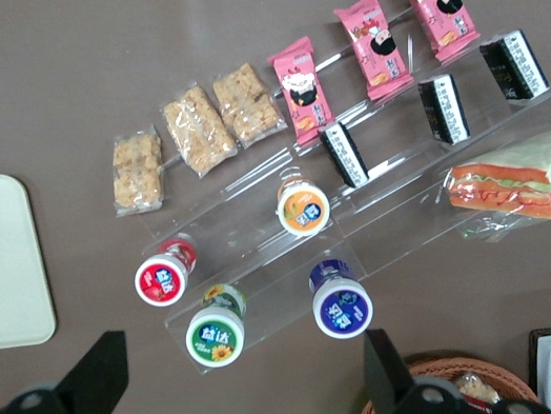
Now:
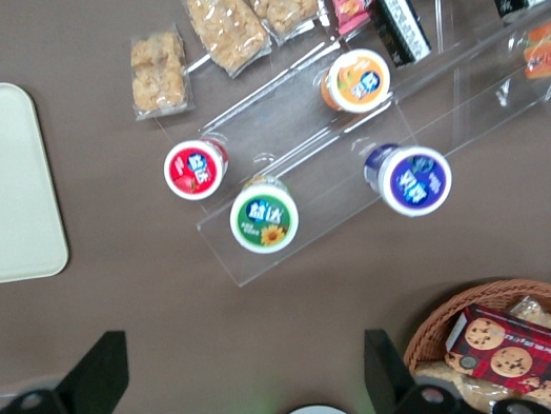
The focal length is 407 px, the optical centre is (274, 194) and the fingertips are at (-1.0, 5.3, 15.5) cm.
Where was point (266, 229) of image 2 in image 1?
[215, 348]
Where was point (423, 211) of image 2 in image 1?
[349, 335]
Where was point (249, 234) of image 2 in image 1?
[202, 351]
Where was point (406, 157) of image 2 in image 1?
[333, 292]
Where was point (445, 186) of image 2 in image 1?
[367, 315]
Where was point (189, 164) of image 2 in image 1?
[157, 278]
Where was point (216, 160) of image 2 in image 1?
[179, 274]
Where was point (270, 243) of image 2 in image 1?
[220, 359]
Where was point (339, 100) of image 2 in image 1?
[285, 226]
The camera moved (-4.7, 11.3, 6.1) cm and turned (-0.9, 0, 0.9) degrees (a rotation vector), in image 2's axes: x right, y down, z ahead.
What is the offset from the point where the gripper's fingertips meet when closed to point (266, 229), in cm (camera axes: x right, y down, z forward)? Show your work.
In image 1: (215, 348)
Lens distortion: small
Without the rotation = (215, 348) rotated by (0.9, 0, -0.9) degrees = (218, 342)
Disparity in y = 342 - 229 = 113 px
Pixels from centre = 342 - 194 = 148 px
Depth = (focal length * move down - pixels from centre * move ahead) / disparity = (407 * 11.3 - 148 * 6.1) / 113 = (4599.1 - 902.8) / 113 = 3696.3 / 113 = 32.7 cm
Right of the camera = (x - centre x) * depth / focal length = (266 - 274) * 32.7 / 407 = -0.6 cm
Down from the camera = (y - centre y) * depth / focal length = (229 - 194) * 32.7 / 407 = 2.8 cm
From the fingertips = (right, down, depth) - fingertips = (-0.6, 2.8, 32.7) - (-1.0, 5.3, 15.5) = (0.4, -2.5, 17.2) cm
Would the fingertips close on that exact spot? no
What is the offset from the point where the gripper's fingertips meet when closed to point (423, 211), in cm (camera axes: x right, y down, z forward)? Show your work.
In image 1: (349, 335)
Lens distortion: small
Without the rotation = (349, 335) rotated by (0.9, 0, -0.9) degrees = (351, 327)
Disparity in y = 327 - 211 = 116 px
Pixels from centre = 327 - 194 = 133 px
Depth = (focal length * move down - pixels from centre * move ahead) / disparity = (407 * 11.3 - 133 * 6.1) / 116 = (4599.1 - 811.3) / 116 = 3787.8 / 116 = 32.7 cm
Right of the camera = (x - centre x) * depth / focal length = (423 - 274) * 32.7 / 407 = 12.0 cm
Down from the camera = (y - centre y) * depth / focal length = (211 - 194) * 32.7 / 407 = 1.4 cm
From the fingertips = (right, down, depth) - fingertips = (12.0, 1.4, 32.7) - (-1.0, 5.3, 15.5) = (13.0, -3.9, 17.2) cm
Would the fingertips close on that exact spot? no
